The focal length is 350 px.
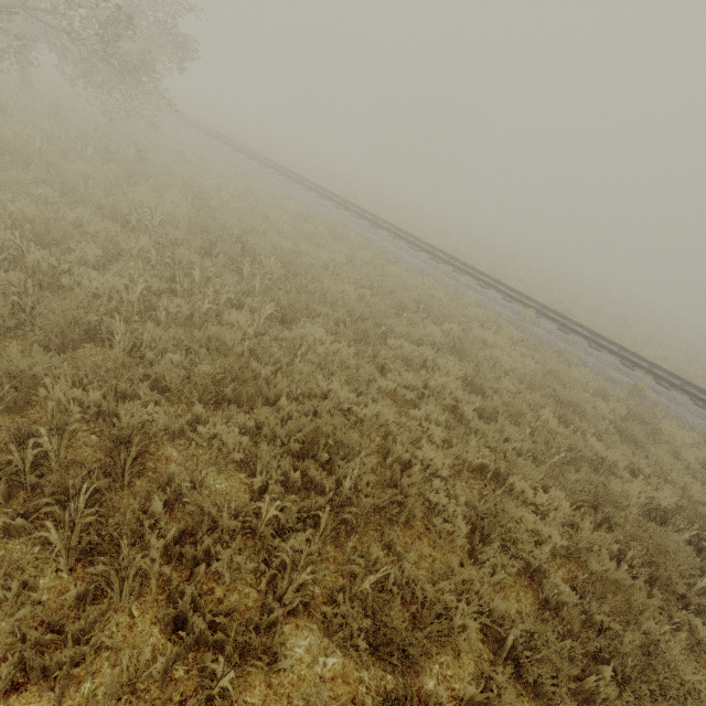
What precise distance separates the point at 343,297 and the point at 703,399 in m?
11.7

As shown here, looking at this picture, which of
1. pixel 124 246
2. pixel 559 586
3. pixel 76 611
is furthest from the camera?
pixel 124 246

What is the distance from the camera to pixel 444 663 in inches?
121

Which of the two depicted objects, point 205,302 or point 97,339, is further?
point 205,302

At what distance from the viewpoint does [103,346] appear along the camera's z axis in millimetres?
4656

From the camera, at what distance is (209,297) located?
19.1 feet

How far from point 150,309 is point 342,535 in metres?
4.41

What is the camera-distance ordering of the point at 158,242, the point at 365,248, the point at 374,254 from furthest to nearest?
the point at 365,248 > the point at 374,254 > the point at 158,242

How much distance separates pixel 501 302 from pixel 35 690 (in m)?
13.5

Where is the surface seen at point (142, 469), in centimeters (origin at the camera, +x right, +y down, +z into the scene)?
(-192, 106, 323)

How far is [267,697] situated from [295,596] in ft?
1.99

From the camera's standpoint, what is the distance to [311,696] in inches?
99.7

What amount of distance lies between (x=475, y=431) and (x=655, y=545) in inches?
103

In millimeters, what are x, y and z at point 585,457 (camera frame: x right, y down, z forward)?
(4468, 2006, 6793)

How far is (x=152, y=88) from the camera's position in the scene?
44.3 ft

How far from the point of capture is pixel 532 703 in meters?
3.07

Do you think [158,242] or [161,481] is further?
[158,242]

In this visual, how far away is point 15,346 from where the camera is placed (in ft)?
12.4

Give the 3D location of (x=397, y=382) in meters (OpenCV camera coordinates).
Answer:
(0.79, 0.52, 6.25)

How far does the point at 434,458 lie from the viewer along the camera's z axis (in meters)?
4.81

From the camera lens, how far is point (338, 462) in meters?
4.06

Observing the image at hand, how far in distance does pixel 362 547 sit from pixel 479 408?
3.88 metres

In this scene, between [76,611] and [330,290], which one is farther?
[330,290]
